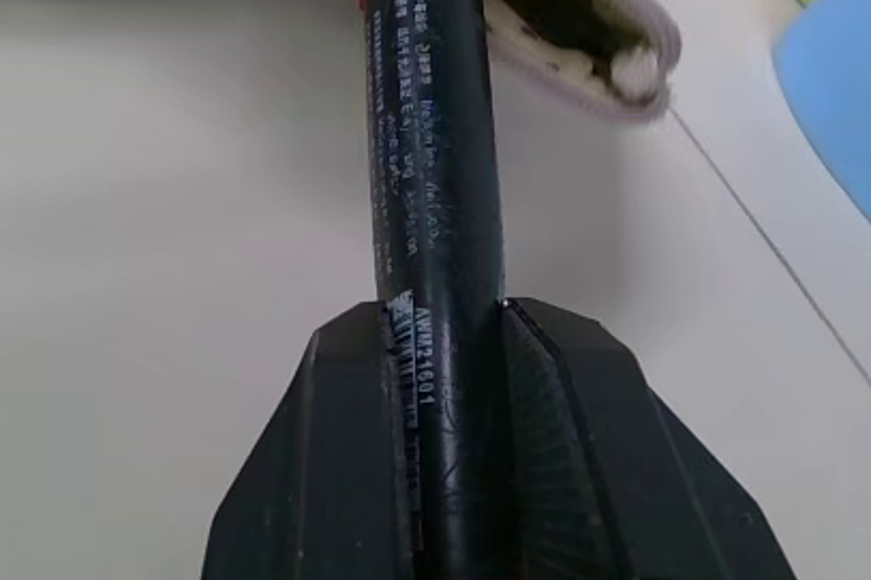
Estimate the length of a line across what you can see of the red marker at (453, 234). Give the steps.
Physical span ≈ 1.5 cm
Edges: (374, 241), (500, 230)
Span in pixels = sqrt((500 - 374)^2 + (241 - 230)^2) = 126 px
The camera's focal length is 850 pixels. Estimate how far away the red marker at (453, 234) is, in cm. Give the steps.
Distance from the camera = focal length * physical span / span in pixels = 850 * 1.5 / 126 = 10.1 cm
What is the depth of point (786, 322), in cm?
24.7
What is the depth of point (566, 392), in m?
0.071
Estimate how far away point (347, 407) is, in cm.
7.0
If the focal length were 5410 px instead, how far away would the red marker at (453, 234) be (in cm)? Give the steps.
Distance from the camera = focal length * physical span / span in pixels = 5410 * 1.5 / 126 = 64.4 cm
